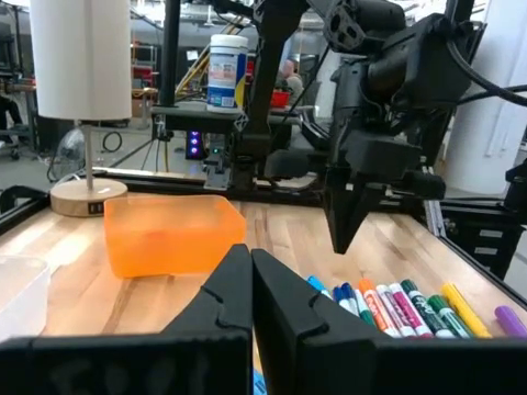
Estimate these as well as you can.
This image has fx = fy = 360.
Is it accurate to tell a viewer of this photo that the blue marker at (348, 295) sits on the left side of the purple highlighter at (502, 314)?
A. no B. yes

B

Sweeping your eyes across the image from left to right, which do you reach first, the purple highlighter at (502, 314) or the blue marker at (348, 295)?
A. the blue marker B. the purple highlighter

A

